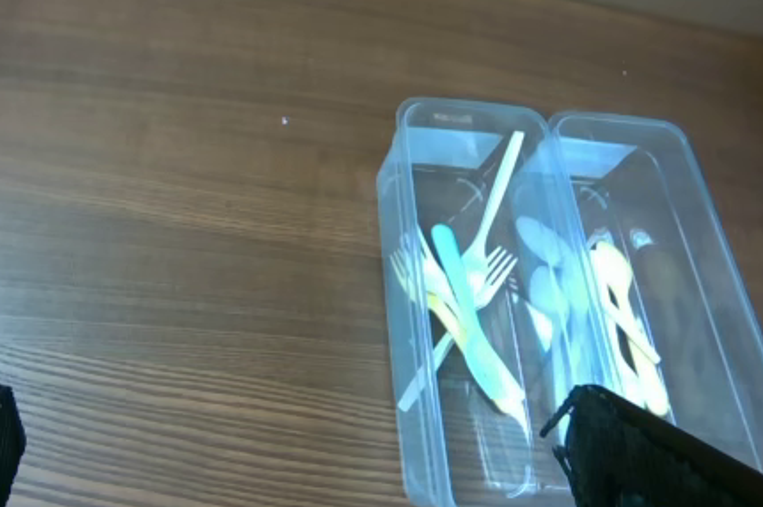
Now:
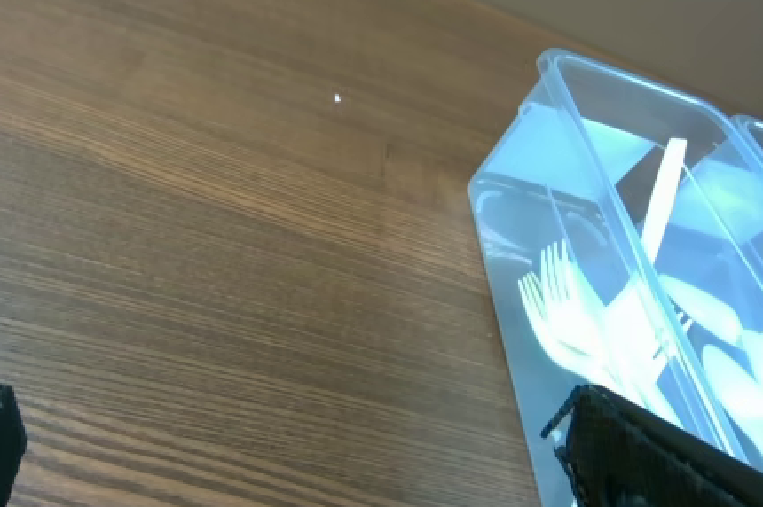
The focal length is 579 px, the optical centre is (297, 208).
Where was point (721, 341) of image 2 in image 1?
[547, 264]
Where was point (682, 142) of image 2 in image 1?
[521, 134]
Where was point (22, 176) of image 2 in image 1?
[93, 236]
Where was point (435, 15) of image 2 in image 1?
[373, 2]
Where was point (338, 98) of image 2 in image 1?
[285, 120]
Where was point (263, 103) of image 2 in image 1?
[231, 140]
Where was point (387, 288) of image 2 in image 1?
[313, 265]
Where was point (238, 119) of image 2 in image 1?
[215, 159]
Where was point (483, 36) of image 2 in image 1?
[415, 12]
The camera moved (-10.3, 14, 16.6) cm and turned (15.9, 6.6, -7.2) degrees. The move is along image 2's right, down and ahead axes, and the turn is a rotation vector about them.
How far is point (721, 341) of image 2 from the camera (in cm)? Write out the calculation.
Match in image 1: (547, 264)
Lens distortion: small
Corrected for the turn = (547, 264) rotated by (-15.9, -6.6, 7.2) degrees = (467, 458)
Parallax in x = 467 - 721 = -254 px
Pixels from centre = 467 - 297 = 170 px
Depth = (focal length * move right - pixels from centre * move ahead) / parallax = (579 * (-10.3) - 170 * 16.6) / (-254) = (-5963.7 - 2822) / (-254) = -8785.7 / (-254) = 34.6 cm
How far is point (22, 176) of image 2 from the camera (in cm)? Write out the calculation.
Match in image 1: (93, 236)
Lens distortion: small
Corrected for the turn = (93, 236) rotated by (-15.9, -6.6, 7.2) degrees = (-11, 375)
Parallax in y = 375 - 176 = 199 px
Pixels from centre = 375 - 208 = 167 px
Depth = (focal length * move down - pixels from centre * move ahead) / parallax = (579 * 14 - 167 * 16.6) / 199 = (8106 - 2772.2) / 199 = 5333.8 / 199 = 26.8 cm
